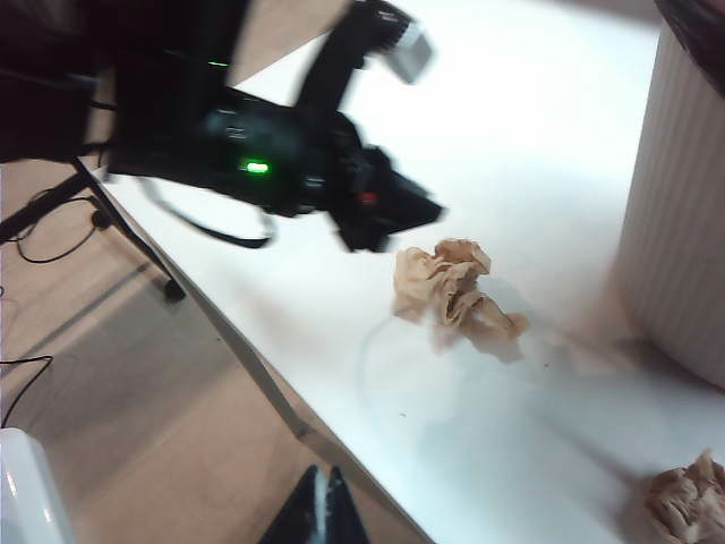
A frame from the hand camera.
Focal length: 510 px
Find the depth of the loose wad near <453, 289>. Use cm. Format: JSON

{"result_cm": 40}

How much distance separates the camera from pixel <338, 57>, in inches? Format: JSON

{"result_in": 11}

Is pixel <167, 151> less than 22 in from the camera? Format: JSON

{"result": true}

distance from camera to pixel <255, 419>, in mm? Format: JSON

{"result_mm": 1238}

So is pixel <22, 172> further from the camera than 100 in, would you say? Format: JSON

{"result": false}

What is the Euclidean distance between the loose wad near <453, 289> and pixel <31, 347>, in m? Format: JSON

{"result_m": 1.54}

